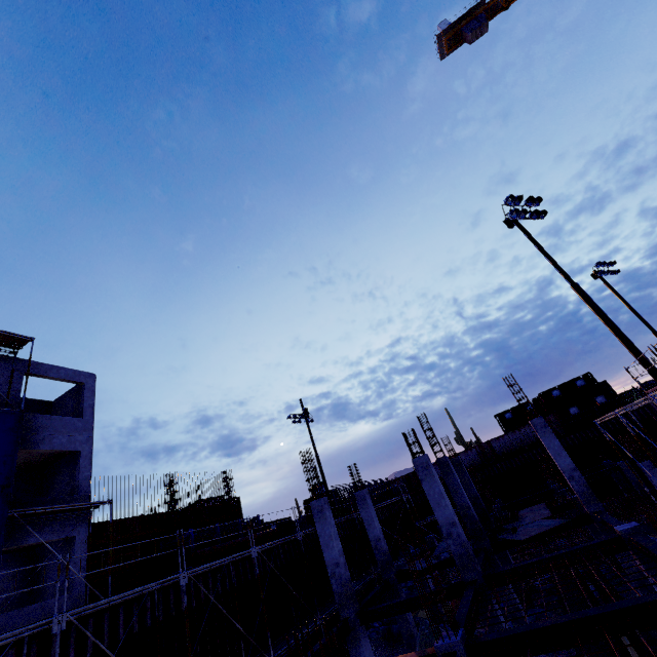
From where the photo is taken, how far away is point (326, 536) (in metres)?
13.8

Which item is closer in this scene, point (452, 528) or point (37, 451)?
point (452, 528)

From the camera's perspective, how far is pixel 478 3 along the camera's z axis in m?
41.6

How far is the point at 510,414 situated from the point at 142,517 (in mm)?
43258

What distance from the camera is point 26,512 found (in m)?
13.0

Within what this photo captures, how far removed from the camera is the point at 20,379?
16.6 meters

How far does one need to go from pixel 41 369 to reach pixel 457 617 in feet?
70.8

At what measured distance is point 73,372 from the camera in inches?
750

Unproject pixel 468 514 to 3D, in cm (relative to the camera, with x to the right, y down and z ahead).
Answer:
(678, 901, 1588)

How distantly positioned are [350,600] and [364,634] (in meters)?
1.21

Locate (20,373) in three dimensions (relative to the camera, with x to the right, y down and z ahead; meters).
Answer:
(-15.70, 2.27, 16.72)

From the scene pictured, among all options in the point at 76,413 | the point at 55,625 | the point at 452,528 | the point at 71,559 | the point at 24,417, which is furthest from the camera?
the point at 76,413

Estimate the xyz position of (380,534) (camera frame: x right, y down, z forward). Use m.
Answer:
(2.77, 10.99, 17.55)

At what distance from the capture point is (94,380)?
65.9 feet

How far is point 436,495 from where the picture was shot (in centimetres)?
1240

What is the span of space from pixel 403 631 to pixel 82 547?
1561 cm

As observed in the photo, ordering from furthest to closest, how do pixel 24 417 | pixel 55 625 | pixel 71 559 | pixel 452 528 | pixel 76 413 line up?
pixel 76 413, pixel 24 417, pixel 71 559, pixel 452 528, pixel 55 625

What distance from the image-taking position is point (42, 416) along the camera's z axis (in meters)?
16.6

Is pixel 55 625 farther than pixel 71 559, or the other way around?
pixel 71 559

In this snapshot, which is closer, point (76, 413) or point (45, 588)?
point (45, 588)

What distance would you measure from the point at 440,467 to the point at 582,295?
11.2m

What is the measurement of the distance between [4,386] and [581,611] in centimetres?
2290

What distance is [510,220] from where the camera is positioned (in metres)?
19.4
